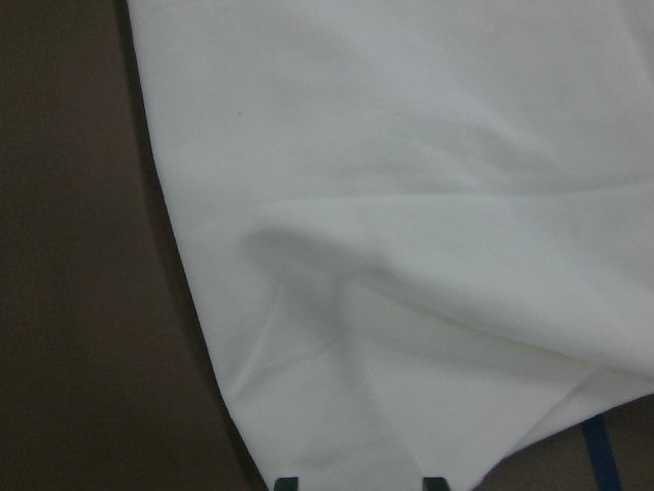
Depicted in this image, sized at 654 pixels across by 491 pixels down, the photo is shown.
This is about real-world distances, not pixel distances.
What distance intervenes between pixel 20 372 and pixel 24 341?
0.01 meters

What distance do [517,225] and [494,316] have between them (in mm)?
43

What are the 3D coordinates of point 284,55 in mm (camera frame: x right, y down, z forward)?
(-19, -87, 215)

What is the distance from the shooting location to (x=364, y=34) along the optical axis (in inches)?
8.79

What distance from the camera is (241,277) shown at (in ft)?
0.62

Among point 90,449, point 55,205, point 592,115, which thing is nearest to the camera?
point 90,449

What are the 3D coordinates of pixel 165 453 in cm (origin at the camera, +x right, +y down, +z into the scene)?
(-5.9, 7.4, 17.1)

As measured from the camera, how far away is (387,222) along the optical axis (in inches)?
7.71

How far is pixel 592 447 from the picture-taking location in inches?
7.41

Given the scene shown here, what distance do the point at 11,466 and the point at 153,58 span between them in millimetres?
168

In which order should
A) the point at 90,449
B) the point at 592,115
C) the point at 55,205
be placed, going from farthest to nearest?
the point at 592,115 → the point at 55,205 → the point at 90,449

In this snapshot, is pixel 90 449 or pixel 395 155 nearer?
pixel 90 449

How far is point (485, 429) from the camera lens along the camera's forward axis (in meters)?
0.18

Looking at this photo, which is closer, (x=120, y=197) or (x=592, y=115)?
(x=120, y=197)

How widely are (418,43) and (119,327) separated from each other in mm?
183

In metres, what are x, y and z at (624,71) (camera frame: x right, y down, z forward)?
(0.148, -0.088, 0.235)

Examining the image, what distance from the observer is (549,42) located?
0.773 ft

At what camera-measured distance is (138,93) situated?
0.681ft

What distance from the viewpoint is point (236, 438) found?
0.576 ft

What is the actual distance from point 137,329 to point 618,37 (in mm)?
268

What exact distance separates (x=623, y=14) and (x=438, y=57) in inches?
4.25

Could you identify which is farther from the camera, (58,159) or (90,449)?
(58,159)

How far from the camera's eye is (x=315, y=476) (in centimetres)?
17.2
